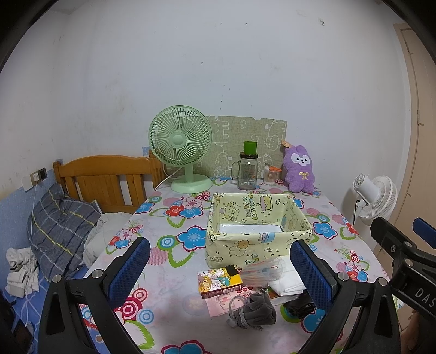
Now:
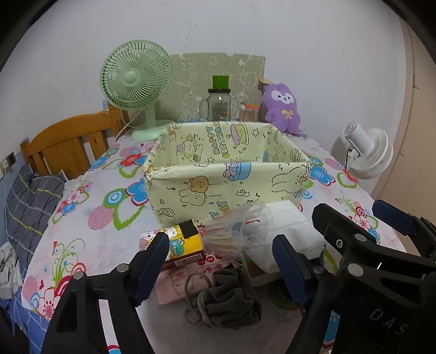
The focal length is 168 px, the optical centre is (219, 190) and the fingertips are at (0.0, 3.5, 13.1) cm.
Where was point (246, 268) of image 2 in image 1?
[268, 294]
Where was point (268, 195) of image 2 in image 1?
[283, 251]
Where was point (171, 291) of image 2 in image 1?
[219, 308]
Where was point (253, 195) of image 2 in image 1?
[274, 251]
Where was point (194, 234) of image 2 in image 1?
[236, 273]
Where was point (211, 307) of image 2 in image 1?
[247, 314]
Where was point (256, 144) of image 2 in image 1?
[278, 210]
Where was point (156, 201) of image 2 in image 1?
[213, 252]
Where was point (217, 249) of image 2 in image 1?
[250, 283]
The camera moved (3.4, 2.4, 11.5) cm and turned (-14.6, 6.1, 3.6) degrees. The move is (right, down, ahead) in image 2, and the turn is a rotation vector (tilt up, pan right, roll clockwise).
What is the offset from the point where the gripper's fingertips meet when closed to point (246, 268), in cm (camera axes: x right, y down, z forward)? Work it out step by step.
Same point in image 1: (268, 294)
Lens distortion: too large to triangulate
Estimated depth ≈ 14.2 cm
Right of the camera ≈ 2.5 cm
Down from the camera ≈ 7.2 cm
Offset = (right, down, depth) - fingertips = (2.5, 7.2, 14.2) - (0.0, 3.5, 13.1) = (2.5, 3.7, 1.1) cm
Would closing now pinch that exact spot? no
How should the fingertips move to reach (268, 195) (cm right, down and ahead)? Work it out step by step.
Same point in image 1: (283, 251)
Lens distortion: too large to triangulate
Estimated depth ≈ 19.4 cm
Right of the camera = (x - centre x) × depth / focal length = (268 - 219) × 19.4 / 168 = 5.7 cm
Down from the camera = (y - centre y) × depth / focal length = (195 - 190) × 19.4 / 168 = 0.6 cm
Offset = (right, down, depth) - fingertips = (5.7, 0.6, 19.4) - (0.0, 3.5, 13.1) = (5.7, -2.9, 6.3) cm
Would closing now pinch that exact spot? no
